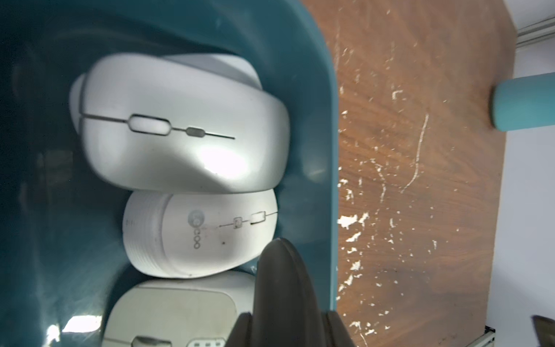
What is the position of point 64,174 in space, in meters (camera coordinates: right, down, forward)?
(-0.105, 0.001, 0.124)

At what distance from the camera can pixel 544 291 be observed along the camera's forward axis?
0.52 metres

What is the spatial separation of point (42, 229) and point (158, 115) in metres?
0.08

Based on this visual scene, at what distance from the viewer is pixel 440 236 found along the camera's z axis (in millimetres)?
389

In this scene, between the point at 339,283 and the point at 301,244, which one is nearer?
the point at 301,244

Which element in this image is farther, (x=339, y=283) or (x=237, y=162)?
(x=339, y=283)

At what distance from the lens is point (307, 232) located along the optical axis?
0.542ft

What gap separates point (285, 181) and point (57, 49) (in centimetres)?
14.0

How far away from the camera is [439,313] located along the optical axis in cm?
39.9

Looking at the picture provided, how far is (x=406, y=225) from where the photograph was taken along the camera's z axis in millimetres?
326

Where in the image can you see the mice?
[194,231]

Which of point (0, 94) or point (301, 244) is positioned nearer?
point (0, 94)

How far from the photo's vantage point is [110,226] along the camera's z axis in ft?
0.44

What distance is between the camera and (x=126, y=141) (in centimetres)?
10.6

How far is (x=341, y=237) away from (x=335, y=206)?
11.4 centimetres

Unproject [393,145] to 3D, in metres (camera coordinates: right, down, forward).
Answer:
(0.143, -0.031, 0.302)

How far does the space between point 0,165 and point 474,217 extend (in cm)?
63.5

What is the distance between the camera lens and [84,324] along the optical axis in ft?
0.42

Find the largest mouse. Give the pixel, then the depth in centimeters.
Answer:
[178, 128], 11.5 centimeters
